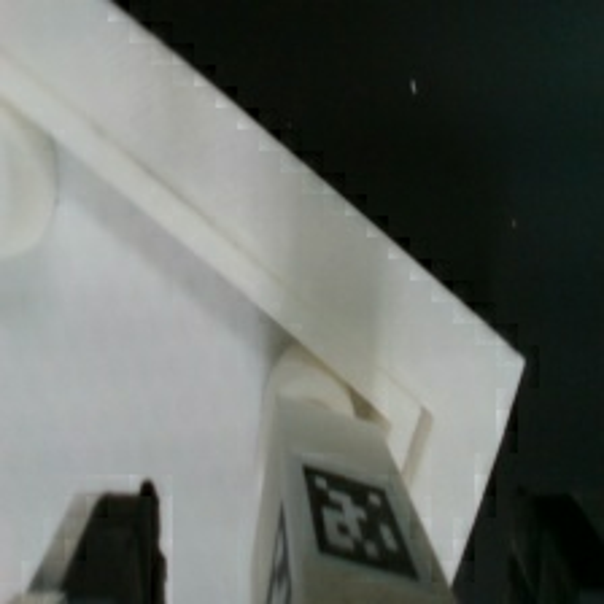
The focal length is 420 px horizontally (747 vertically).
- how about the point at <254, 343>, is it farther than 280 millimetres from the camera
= No.
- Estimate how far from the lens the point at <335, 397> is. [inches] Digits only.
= 5.1
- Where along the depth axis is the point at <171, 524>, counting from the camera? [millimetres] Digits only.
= 160
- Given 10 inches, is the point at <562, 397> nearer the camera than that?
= Yes.
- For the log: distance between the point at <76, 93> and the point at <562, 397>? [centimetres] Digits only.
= 16.9
